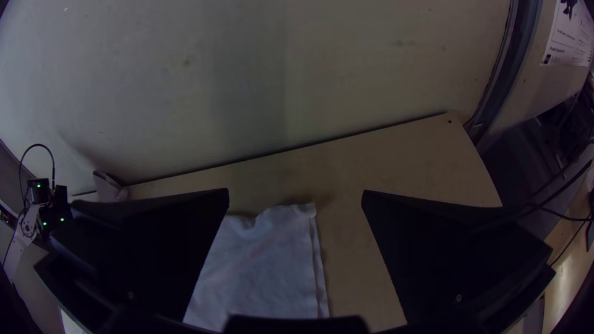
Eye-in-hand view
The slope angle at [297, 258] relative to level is 1°.
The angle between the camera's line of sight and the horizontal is 59°.
